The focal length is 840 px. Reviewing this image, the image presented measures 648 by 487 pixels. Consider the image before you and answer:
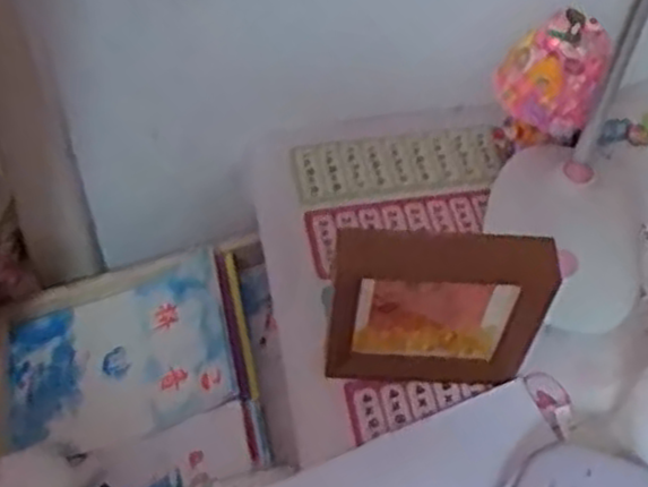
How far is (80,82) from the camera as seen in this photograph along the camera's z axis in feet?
2.015

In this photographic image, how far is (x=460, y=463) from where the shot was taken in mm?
501

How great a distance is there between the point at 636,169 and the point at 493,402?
24.5 centimetres

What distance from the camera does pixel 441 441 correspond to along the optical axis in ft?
1.660

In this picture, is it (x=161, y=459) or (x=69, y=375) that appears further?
(x=69, y=375)

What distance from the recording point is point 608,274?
1.936ft

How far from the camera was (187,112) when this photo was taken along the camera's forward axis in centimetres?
66.1

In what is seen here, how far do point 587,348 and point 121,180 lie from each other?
0.388m

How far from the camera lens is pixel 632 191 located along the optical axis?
25.07 inches

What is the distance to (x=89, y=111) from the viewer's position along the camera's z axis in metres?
0.640

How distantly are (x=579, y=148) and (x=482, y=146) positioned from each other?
8.0 cm

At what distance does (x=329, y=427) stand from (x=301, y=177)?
18.9 centimetres

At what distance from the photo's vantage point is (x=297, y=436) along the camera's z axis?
638 millimetres

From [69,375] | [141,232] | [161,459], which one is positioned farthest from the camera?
[141,232]

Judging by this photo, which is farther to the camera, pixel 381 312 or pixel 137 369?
pixel 137 369

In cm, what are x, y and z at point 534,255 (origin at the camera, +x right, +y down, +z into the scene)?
(11.3, 0.6, 45.5)

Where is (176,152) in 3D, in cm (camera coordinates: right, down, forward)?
(-12.1, -7.5, 68.8)

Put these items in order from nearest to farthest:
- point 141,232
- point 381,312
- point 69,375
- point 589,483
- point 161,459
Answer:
point 589,483, point 381,312, point 161,459, point 69,375, point 141,232

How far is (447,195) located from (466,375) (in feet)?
0.509

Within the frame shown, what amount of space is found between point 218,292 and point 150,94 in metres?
0.161

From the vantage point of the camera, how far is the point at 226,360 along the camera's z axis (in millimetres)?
616

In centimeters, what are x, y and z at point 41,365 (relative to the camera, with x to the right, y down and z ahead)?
(-22.2, 9.5, 65.1)

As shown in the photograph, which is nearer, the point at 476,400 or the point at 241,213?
the point at 476,400
